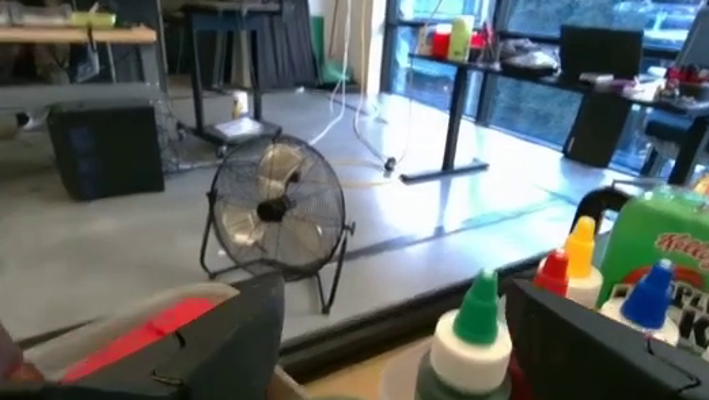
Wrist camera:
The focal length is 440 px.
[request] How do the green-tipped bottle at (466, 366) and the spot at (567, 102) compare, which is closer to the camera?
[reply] The green-tipped bottle at (466, 366)
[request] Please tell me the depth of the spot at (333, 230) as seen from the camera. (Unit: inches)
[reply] 60.9 inches
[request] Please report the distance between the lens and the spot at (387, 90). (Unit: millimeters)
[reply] 5032 millimeters
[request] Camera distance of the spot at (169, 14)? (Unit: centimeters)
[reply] 298.5 centimeters
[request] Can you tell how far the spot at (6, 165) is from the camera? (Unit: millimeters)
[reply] 2689 millimeters
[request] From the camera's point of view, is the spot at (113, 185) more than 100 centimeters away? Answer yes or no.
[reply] Yes
